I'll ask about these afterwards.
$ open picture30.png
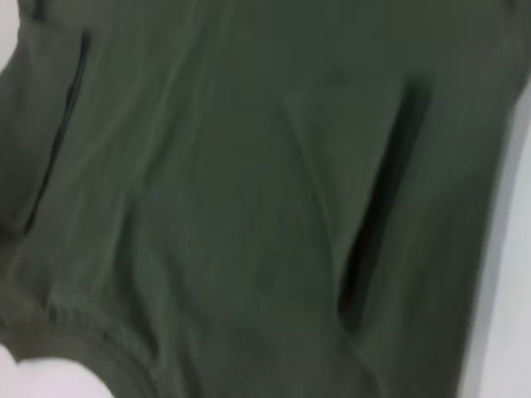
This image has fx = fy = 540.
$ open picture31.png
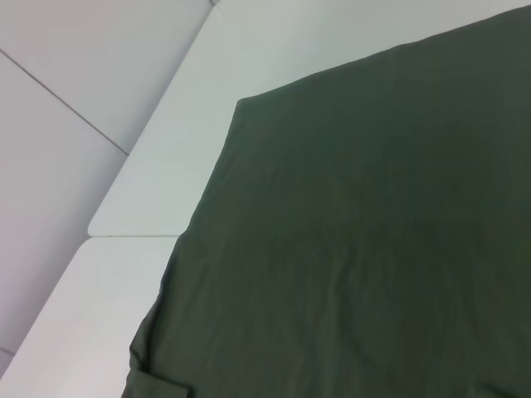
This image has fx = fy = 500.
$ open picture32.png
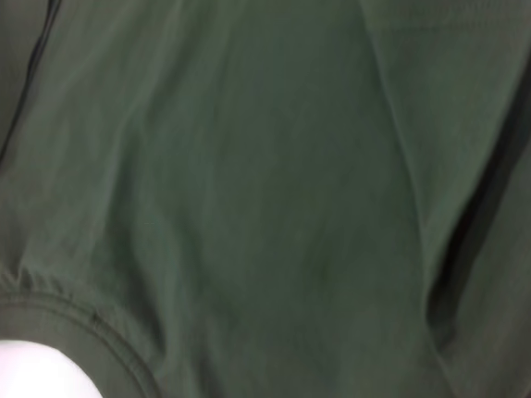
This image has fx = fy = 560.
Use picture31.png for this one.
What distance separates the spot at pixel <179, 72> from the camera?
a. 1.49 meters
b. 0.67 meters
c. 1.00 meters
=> c
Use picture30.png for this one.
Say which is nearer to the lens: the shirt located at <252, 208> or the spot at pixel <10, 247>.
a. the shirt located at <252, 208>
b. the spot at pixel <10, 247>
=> a
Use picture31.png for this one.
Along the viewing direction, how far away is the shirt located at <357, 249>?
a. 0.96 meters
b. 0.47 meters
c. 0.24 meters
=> b
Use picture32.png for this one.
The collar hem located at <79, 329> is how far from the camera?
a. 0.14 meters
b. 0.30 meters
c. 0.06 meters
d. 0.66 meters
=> b
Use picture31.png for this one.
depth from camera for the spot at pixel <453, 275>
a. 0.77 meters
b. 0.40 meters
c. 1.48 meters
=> b
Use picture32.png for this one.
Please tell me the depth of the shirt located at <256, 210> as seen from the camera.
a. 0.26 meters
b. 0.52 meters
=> a
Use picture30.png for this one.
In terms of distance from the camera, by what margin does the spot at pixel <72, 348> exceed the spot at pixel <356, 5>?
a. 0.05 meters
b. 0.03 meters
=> a
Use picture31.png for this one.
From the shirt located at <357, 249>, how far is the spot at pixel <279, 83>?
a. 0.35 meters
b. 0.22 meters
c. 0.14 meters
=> a
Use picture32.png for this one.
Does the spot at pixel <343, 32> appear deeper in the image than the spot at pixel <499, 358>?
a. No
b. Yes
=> b
